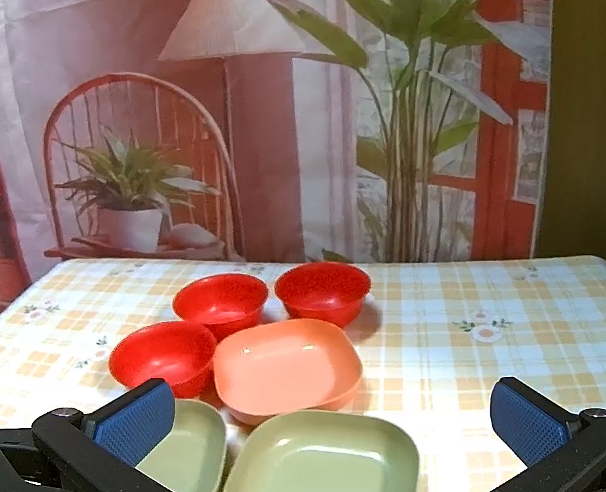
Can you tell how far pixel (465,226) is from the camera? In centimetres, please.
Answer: About 77.2 cm
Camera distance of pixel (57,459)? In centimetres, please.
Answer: About 7.1 cm
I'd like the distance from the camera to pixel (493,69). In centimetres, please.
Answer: About 66.2 cm
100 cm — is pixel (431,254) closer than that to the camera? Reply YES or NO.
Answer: YES
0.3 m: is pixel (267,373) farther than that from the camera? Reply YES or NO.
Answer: YES
